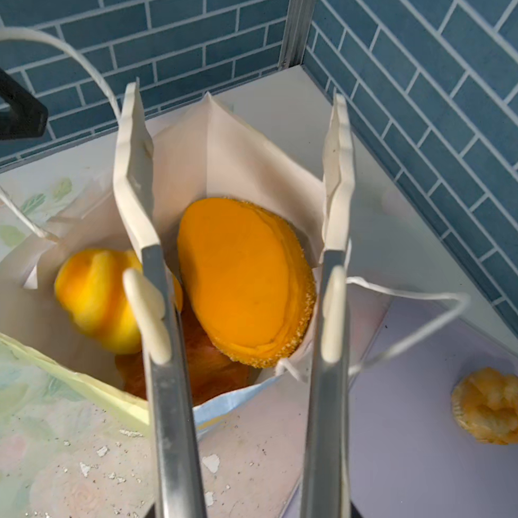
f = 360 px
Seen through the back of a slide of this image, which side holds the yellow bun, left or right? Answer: right
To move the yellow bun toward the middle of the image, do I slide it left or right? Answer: right
